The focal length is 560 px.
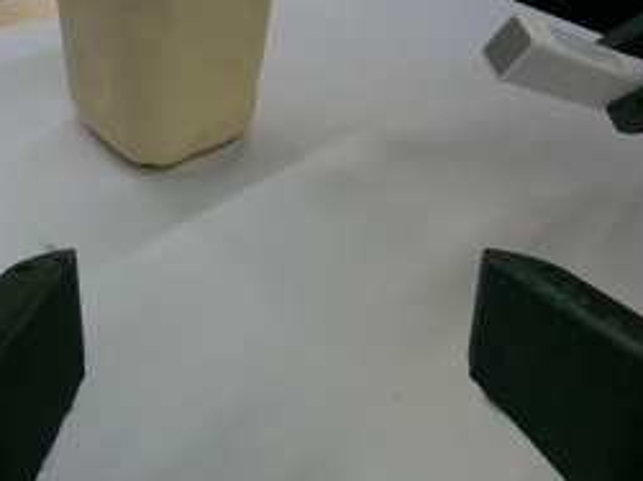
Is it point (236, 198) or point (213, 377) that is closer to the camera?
point (213, 377)

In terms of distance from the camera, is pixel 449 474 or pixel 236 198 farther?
pixel 236 198

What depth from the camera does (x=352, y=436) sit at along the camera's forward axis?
0.20m

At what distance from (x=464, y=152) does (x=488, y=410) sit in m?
0.18

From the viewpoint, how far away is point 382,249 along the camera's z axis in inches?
10.82

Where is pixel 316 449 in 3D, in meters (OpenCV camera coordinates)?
(-0.002, 0.072, 0.193)

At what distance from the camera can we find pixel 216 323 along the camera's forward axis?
221mm

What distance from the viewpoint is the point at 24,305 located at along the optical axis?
0.238 feet

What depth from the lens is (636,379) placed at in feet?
0.24

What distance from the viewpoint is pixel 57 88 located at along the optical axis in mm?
321

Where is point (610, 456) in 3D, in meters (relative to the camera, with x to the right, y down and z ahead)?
(0.037, 0.028, 0.077)

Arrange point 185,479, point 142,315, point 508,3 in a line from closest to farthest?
point 185,479 → point 142,315 → point 508,3

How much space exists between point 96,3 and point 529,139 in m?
0.27

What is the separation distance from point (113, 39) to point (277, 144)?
4.57 inches

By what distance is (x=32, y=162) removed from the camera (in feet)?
0.88

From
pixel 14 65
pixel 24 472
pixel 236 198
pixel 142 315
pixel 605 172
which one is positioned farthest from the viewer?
pixel 605 172

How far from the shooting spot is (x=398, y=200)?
0.31 metres

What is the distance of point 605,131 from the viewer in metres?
0.41

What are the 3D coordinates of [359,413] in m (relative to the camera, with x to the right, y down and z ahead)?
(0.013, 0.063, 0.207)

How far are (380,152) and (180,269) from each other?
15.2 centimetres

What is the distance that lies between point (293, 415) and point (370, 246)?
0.10 meters

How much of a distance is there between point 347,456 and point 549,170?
23.7 centimetres
